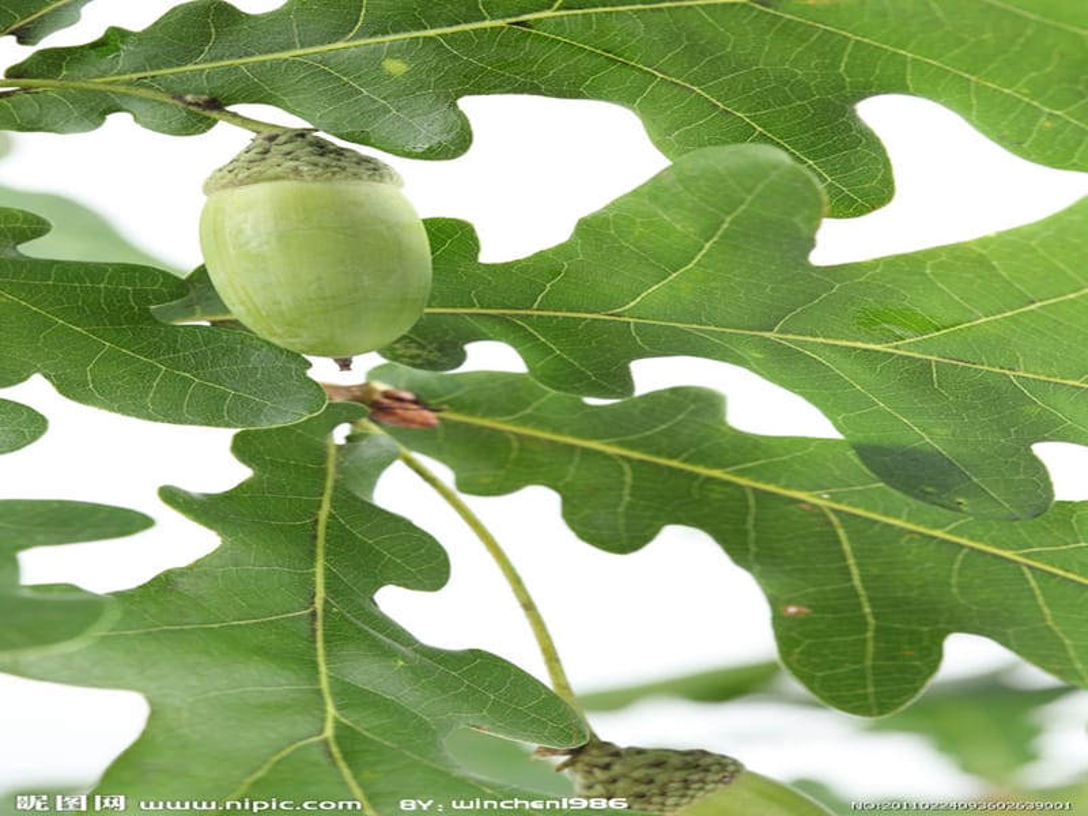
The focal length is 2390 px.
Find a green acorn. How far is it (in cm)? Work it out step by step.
Pixel: (314, 245)
Edge pixels: (219, 169), (412, 324)
Size in pixels = √((412 − 219)² + (324 − 169)²) = 248 px
Real size ≈ 1.9 cm
Distance = focal length × real size ÷ size in pixels = 2390 × 1.9 ÷ 248 = 18.3 cm
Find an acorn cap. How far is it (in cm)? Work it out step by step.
Pixel: (297, 163)
Edge pixels: (208, 177), (392, 167)
Size in pixels = √((392 − 208)² + (177 − 167)²) = 184 px
Real size ≈ 1.4 cm
Distance = focal length × real size ÷ size in pixels = 2390 × 1.4 ÷ 184 = 18.2 cm
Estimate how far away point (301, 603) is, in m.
0.192
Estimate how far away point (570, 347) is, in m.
0.200
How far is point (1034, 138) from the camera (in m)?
0.171
